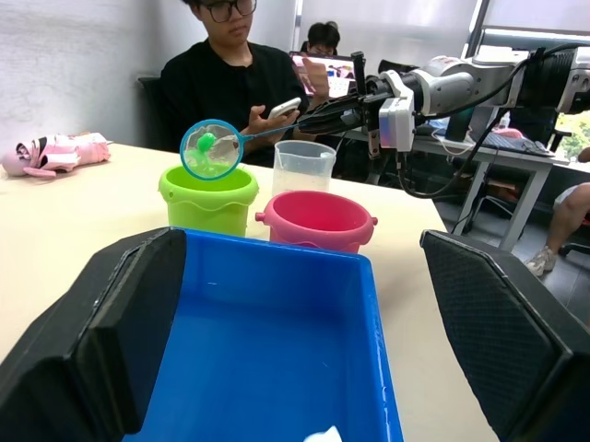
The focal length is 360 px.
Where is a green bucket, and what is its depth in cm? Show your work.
Pixel: (209, 206)
Edges: (160, 190), (250, 204)
Size in the image = sqrt((250 - 160)**2 + (204 - 190)**2) = 91 px
True size ~ 9.6 cm
Distance from the camera = focal length * true size / size in the image = 360 * 9.6 / 91 = 38.0 cm
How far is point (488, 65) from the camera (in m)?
0.364
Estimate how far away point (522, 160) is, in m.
1.120
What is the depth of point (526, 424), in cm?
6.1
